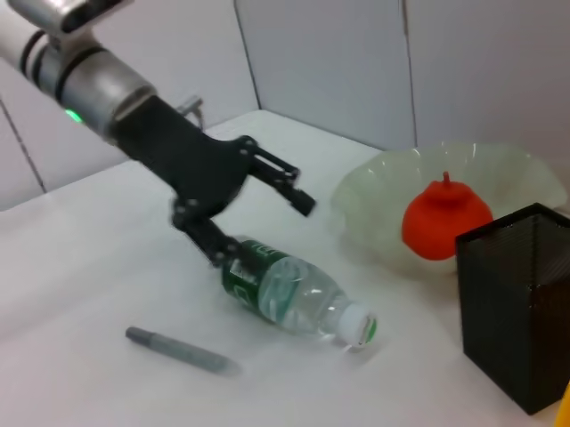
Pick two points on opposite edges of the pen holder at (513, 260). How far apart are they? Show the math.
True size ≈ 12.6 cm
Edges: (513, 213), (513, 398)
Size in pixels = 398 - 213 = 185 px
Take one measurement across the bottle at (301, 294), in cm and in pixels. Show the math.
True size ≈ 5.8 cm
Edges: (285, 328), (315, 266)
Size in pixels = √((315 - 285)² + (328 - 266)²) = 69 px
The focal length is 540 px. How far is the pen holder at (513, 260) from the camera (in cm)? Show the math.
Depth = focal length · true size / size in pixels = 540 · 12.6 / 185 = 36.8 cm
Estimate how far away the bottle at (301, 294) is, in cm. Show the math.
Depth = focal length · true size / size in pixels = 540 · 5.8 / 69 = 45.4 cm
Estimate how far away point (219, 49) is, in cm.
93.1
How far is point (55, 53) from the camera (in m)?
0.405
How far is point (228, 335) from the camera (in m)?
0.487
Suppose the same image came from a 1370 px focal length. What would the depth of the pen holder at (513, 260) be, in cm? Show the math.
Depth = focal length · true size / size in pixels = 1370 · 12.6 / 185 = 93.3 cm
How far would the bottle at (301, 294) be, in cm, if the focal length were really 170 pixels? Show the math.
Depth = focal length · true size / size in pixels = 170 · 5.8 / 69 = 14.3 cm
